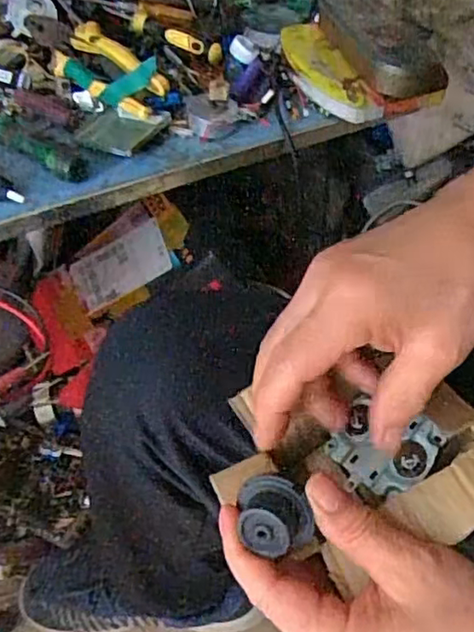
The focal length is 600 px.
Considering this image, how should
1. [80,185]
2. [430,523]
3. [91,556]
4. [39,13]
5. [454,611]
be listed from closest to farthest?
[454,611] < [430,523] < [80,185] < [39,13] < [91,556]

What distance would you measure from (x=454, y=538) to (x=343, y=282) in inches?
5.61

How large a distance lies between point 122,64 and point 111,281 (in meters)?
0.255

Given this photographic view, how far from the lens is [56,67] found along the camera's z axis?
63.5cm

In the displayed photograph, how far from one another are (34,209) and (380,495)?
37.9 centimetres

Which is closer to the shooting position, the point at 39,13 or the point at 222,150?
the point at 222,150

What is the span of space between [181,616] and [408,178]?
718 mm

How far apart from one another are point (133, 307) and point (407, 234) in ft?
1.664

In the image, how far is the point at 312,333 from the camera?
10.25 inches

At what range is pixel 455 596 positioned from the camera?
10.28 inches

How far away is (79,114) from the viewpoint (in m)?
0.615

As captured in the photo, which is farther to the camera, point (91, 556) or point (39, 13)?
point (91, 556)

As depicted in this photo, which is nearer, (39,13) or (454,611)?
(454,611)

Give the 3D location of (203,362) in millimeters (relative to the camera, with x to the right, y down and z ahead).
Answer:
(-35, 53, 731)

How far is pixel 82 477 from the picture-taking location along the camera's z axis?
75.7cm

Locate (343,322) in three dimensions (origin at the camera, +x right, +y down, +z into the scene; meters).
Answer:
(0.047, 0.002, 0.257)

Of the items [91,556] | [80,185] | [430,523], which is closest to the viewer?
[430,523]

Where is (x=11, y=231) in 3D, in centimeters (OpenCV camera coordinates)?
(-18.6, -7.3, 54.1)

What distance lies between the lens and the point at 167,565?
2.352 ft

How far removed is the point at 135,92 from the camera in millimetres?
584

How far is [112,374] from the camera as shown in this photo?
29.37 inches

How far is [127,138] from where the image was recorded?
0.590 meters
